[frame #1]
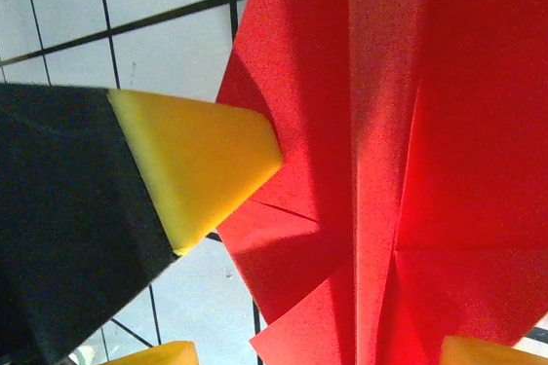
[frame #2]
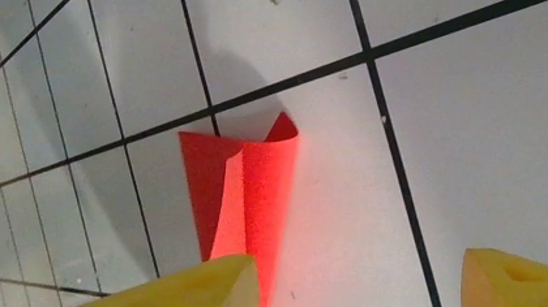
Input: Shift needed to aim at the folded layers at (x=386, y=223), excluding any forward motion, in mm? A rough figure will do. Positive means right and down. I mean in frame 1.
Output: +20, -22
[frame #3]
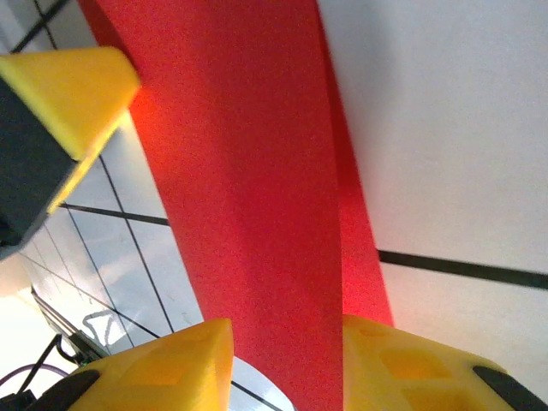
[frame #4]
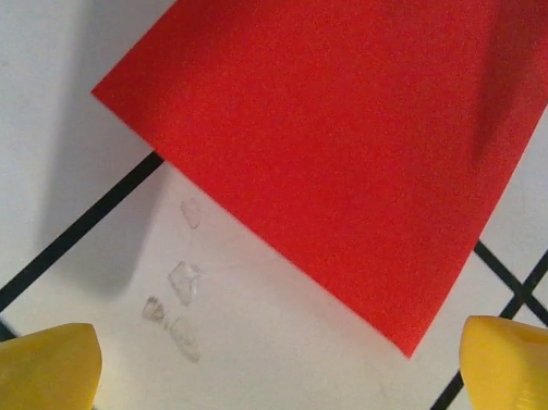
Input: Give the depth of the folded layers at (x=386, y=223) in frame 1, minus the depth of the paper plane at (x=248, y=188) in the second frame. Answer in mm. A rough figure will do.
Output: -105
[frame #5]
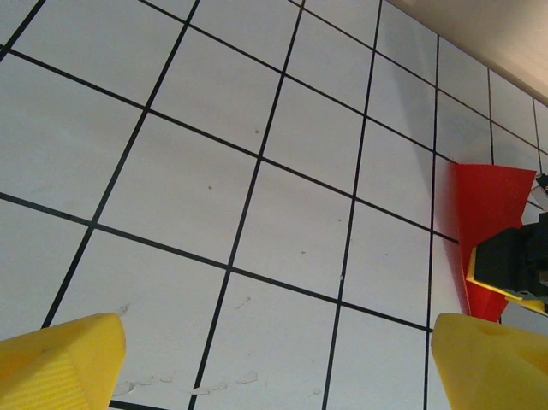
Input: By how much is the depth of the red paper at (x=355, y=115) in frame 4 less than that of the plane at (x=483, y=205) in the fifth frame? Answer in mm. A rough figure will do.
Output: 246
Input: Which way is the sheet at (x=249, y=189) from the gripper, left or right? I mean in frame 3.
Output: left
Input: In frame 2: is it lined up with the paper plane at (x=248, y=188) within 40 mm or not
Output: No.
